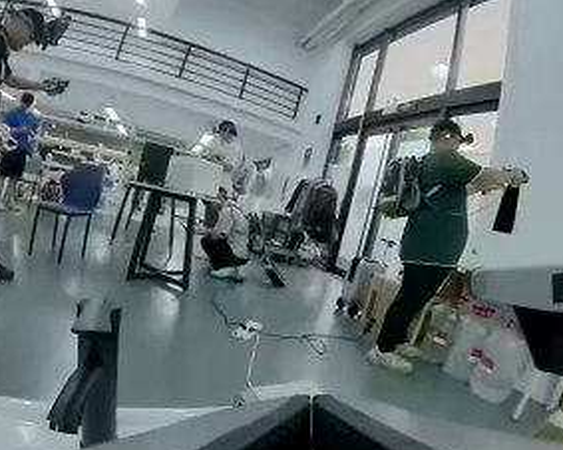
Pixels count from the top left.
From where the picture was taken, the surface at (235,329) is about 1.71 m away.
Along the camera's viewing axis, the surface at (40,287) is 1.56 m out.
From the look of it, the surface at (452,54) is 3.24 m from the camera.
The range from the camera to the surface at (490,337) is 1.52 m.
The surface at (538,188) has a depth from the camera of 1.91 m.
The distance from the camera to the surface at (347,241) is 4.41 m.
